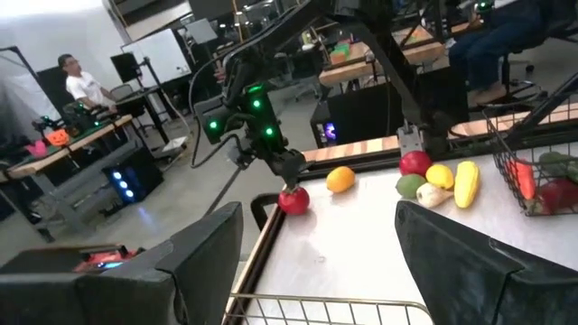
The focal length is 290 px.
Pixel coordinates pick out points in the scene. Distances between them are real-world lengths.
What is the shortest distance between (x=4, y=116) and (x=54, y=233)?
1.331 meters

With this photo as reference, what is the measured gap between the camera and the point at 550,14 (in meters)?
1.951

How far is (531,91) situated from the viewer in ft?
7.611

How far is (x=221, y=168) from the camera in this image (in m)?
3.351

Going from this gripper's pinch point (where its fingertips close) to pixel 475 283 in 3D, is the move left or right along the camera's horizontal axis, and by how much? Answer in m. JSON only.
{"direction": "right", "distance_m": 0.032}

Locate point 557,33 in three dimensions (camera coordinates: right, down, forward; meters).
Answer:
(1.822, -0.902, 1.987)

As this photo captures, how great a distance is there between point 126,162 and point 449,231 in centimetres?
353.9

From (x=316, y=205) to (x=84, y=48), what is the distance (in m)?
5.014

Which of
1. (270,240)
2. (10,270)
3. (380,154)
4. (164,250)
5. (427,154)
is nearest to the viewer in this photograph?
(164,250)

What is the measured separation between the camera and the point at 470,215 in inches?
20.42

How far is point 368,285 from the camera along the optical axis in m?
0.463

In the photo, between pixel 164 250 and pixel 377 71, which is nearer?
pixel 164 250

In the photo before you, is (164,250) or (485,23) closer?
(164,250)

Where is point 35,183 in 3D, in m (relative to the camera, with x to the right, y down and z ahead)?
(-2.479, 0.177, 2.796)

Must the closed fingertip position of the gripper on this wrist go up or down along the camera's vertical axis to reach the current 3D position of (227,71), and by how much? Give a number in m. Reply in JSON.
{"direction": "up", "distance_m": 0.181}

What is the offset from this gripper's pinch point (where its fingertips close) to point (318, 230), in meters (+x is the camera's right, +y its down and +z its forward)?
(0.046, 0.119, 0.507)

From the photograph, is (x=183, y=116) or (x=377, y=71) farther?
(x=183, y=116)

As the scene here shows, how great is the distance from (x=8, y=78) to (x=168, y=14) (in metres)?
2.422

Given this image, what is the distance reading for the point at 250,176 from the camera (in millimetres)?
2941

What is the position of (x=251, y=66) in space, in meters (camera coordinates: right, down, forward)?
(-0.068, -0.167, 0.492)

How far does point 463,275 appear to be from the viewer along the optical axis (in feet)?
0.230

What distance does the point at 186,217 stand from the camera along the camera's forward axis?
2612 millimetres

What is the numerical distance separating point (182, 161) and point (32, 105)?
1.745 metres

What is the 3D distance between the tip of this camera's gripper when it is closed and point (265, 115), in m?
0.455

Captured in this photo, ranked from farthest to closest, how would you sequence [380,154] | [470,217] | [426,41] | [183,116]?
[183,116], [426,41], [380,154], [470,217]

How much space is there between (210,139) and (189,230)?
1.522 ft

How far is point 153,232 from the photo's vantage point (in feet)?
8.405
